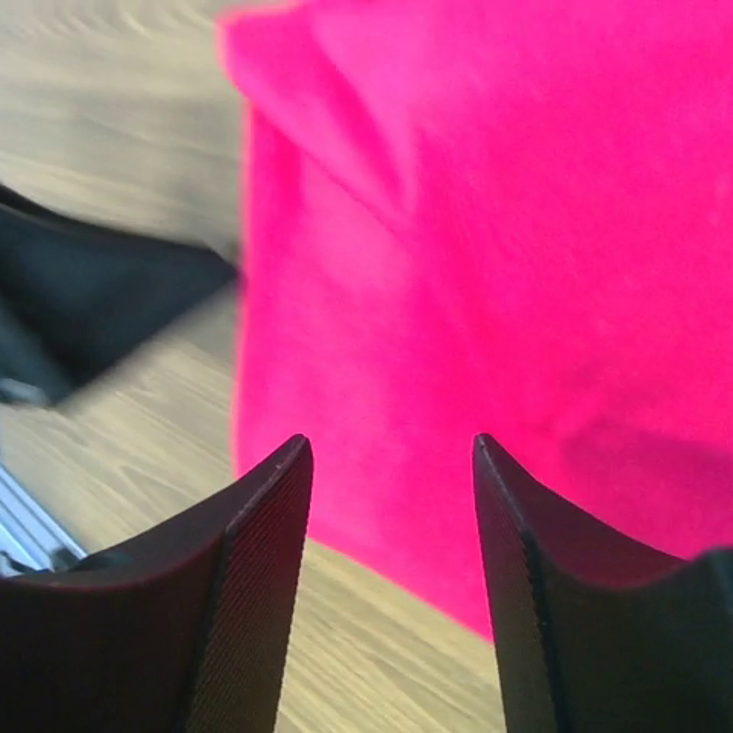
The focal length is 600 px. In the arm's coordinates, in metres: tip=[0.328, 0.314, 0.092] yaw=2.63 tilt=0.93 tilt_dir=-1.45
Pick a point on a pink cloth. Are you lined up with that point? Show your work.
Pink cloth: at (587, 232)
Going straight down, the gripper lands at: (517, 401)
Error right in the image ≈ 0.024 m
Error up in the image ≈ 0.054 m
Image right, in the arm's axes = (cos(yaw), sin(yaw)) = (cos(2.63), sin(2.63)) = (-0.872, 0.490)
Image up, in the arm's axes = (-sin(yaw), cos(yaw)) = (-0.490, -0.872)
Move = error right · image right + error up · image up = 0.024 · (-0.872, 0.490) + 0.054 · (-0.490, -0.872) = (-0.047, -0.035) m
Target = tip + move = (0.328, 0.314) + (-0.047, -0.035) = (0.281, 0.279) m
Length of the move = √((-0.047)² + (-0.035)²) = 0.059 m
Lined up (within 0.02 m)? 0.059 ≥ 0.02, so no
